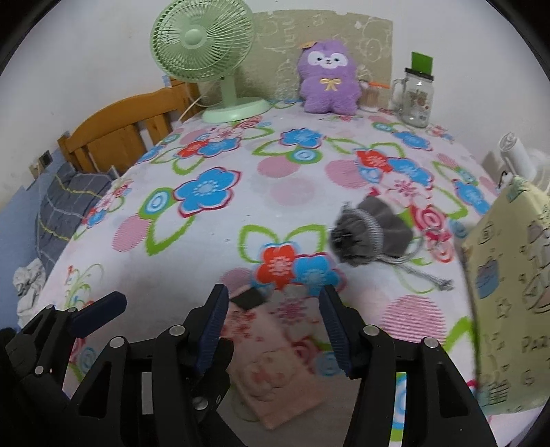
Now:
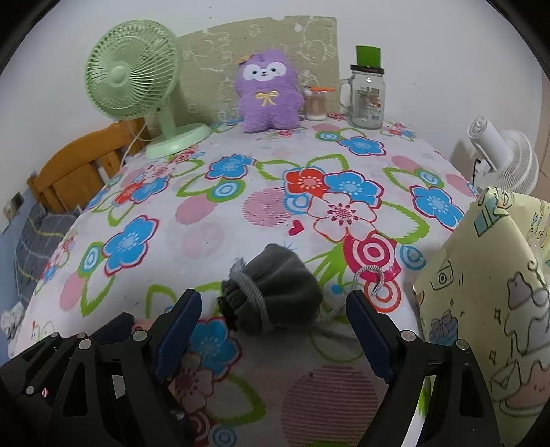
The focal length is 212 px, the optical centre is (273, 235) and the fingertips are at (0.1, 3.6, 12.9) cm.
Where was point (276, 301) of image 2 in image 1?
[388, 233]
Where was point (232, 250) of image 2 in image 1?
[325, 201]
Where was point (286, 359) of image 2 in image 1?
[381, 288]
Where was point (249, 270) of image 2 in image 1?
[363, 209]
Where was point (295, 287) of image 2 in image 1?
[397, 226]
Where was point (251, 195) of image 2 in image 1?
[329, 163]
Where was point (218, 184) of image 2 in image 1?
[295, 150]
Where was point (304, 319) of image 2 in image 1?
[400, 251]
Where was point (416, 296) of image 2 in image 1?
[465, 252]
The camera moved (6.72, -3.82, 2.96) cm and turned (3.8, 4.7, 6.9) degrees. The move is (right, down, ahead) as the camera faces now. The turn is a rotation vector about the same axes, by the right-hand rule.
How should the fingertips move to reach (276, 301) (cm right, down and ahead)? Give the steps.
Match in image 1: (388, 233)
Lens distortion: too large to triangulate
Depth by eye ≈ 11.1 cm
Right of the camera = (x - centre x) × depth / focal length = (276 - 273) × 11.1 / 212 = 0.2 cm
Down from the camera = (y - centre y) × depth / focal length = (301 - 235) × 11.1 / 212 = 3.5 cm
From the fingertips = (right, down, depth) - fingertips = (0.2, 3.5, 11.1) - (0.1, 3.6, 12.9) = (0.1, -0.1, -1.8) cm
If I closed now, would that point be between the fingertips? yes
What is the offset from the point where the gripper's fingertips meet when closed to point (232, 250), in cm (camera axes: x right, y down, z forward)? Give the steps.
Match in image 1: (325, 201)
Lens distortion: small
Corrected for the turn = (325, 201) rotated by (-3.8, -4.7, -6.9) degrees = (303, 211)
Shift in x = 303 - 232 = 71 px
Pixels from centre = 303 - 273 = 30 px
Depth = (focal length × move right - pixels from centre × move ahead) / shift = (212 × 6.72 - 30 × 2.96) / 71 = (1424.64 - 88.8) / 71 = 1335.84 / 71 = 18.8 cm
Right of the camera = (x - centre x) × depth / focal length = (232 - 273) × 18.8 / 212 = -3.6 cm
Down from the camera = (y - centre y) × depth / focal length = (250 - 235) × 18.8 / 212 = 1.3 cm
From the fingertips = (right, down, depth) - fingertips = (-3.6, 1.3, 18.8) - (0.1, 3.6, 12.9) = (-3.7, -2.3, 5.9) cm
If I closed now, would that point be between the fingertips? no
